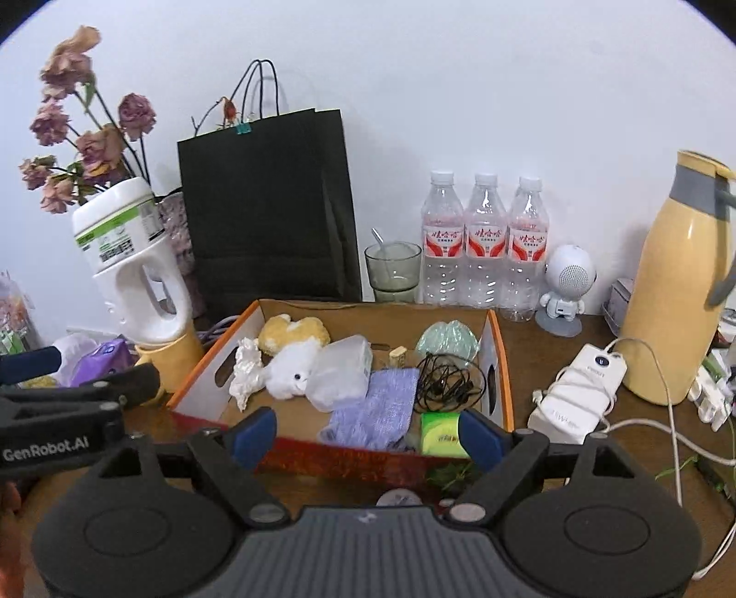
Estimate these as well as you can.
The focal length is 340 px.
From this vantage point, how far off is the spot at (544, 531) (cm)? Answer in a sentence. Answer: Looking through the camera, the spot at (544, 531) is about 4.7 cm away.
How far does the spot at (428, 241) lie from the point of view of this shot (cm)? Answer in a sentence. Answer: The range from the camera to the spot at (428, 241) is 47.3 cm.
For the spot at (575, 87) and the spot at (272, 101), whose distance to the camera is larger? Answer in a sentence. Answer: Comparing the spot at (575, 87) with the spot at (272, 101), the object at greater depth is the spot at (272, 101).
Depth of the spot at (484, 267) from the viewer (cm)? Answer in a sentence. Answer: In camera coordinates, the spot at (484, 267) has a depth of 47.4 cm.
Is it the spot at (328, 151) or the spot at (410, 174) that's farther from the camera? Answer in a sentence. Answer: Between the spot at (410, 174) and the spot at (328, 151), the one that lies farther from the camera is the spot at (410, 174).
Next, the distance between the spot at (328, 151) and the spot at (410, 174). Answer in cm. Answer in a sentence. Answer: Measured in 3D, the distance from the spot at (328, 151) to the spot at (410, 174) is 13.4 cm.
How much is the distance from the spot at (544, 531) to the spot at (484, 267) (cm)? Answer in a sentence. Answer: The distance of the spot at (544, 531) from the spot at (484, 267) is about 46.7 cm.
